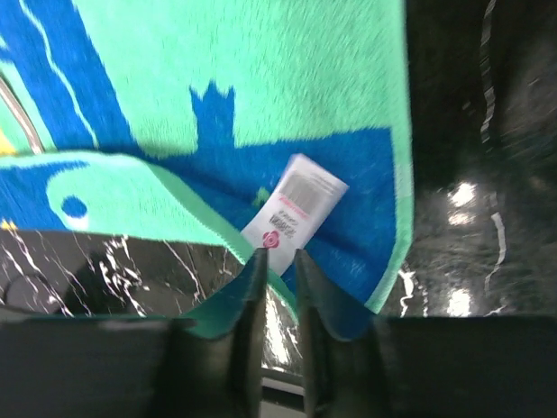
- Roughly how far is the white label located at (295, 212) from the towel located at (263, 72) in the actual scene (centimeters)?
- 6.4 centimeters
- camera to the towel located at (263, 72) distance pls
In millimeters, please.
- 157 millimeters
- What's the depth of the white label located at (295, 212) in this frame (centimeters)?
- 16.0 centimeters
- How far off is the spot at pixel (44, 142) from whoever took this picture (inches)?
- 9.6 inches
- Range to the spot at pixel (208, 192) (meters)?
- 0.193 meters
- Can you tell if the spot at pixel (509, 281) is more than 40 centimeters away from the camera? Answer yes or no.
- No
